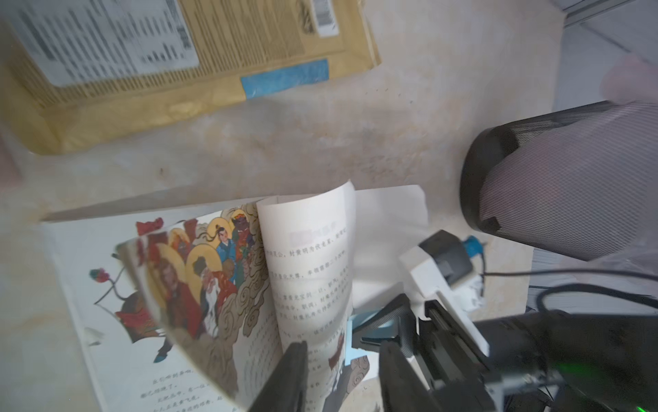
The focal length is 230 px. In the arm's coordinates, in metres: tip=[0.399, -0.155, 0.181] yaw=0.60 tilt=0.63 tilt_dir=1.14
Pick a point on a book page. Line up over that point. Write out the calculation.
Book page: at (307, 228)
Where the gripper would land: (258, 256)
Offset right in the image ≈ 0.026 m
Offset up in the image ≈ 0.028 m
Image right, in the arm's axes = (cos(yaw), sin(yaw)) = (cos(0.60), sin(0.60)) = (0.825, 0.565)
Image up, in the arm's axes = (-sin(yaw), cos(yaw)) = (-0.565, 0.825)
Move = offset right · image right + offset up · image up = 0.026 · (0.825, 0.565) + 0.028 · (-0.565, 0.825) = (0.006, 0.038) m
Target = tip + move = (0.399, -0.155) + (0.006, 0.038) = (0.405, -0.117) m
Length of the move = √(0.006² + 0.038²) = 0.038 m
Lined up before the move (within 0.02 m)? 0.038 ≥ 0.02, so no
